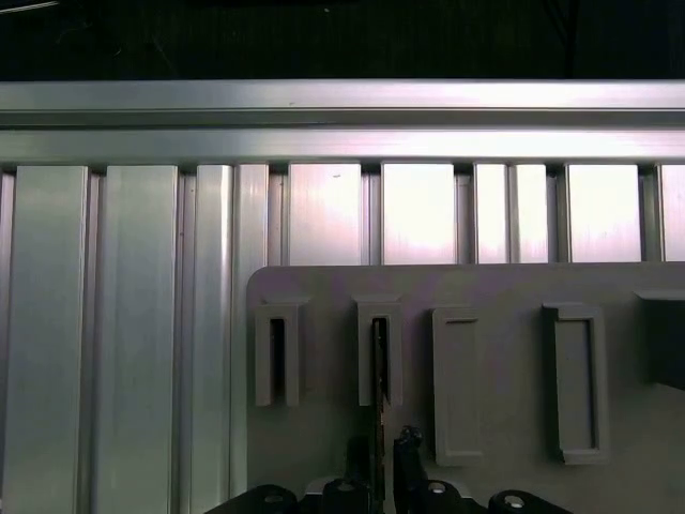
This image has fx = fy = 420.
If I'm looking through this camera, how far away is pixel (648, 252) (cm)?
about 18.1 centimeters

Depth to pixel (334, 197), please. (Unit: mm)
about 180 millimeters

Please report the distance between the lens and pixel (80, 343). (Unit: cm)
about 17.7 centimeters

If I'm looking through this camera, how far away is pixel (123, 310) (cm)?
about 17.8 centimeters

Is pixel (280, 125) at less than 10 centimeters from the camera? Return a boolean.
false

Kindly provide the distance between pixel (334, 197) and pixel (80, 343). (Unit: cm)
about 12.3 centimeters

